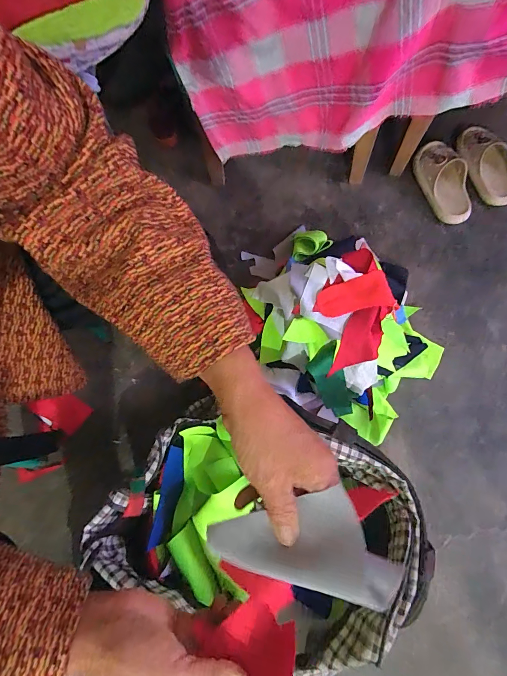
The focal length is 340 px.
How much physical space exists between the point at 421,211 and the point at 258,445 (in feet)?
2.70

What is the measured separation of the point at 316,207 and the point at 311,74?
0.30 meters

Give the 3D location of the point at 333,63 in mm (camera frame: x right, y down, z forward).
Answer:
(135, -459, 579)

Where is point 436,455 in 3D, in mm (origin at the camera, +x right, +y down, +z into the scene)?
(363, 234, 659)

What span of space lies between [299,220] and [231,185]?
0.707 ft

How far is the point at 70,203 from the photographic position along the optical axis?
9.33 inches

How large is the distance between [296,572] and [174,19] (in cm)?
73.8

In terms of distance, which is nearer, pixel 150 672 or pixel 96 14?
pixel 150 672

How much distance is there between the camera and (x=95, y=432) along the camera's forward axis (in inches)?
28.26

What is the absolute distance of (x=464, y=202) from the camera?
79.0 centimetres

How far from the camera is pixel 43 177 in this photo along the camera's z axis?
0.23 meters

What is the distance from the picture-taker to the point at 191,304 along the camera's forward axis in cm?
24.4

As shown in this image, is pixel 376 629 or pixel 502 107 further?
pixel 502 107

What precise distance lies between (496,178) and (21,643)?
3.615ft

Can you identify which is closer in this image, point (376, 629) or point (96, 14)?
point (376, 629)

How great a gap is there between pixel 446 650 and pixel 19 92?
34.54 inches

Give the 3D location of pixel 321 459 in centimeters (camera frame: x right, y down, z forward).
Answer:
(4.7, 8.4, 23.3)

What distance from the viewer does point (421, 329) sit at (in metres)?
0.74

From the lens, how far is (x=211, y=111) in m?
0.69

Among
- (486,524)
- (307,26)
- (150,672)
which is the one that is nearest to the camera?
(150,672)

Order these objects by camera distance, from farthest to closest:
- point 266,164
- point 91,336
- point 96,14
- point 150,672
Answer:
point 266,164 > point 91,336 > point 96,14 > point 150,672

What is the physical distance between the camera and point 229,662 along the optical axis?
0.24m

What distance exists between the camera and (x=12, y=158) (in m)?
0.21
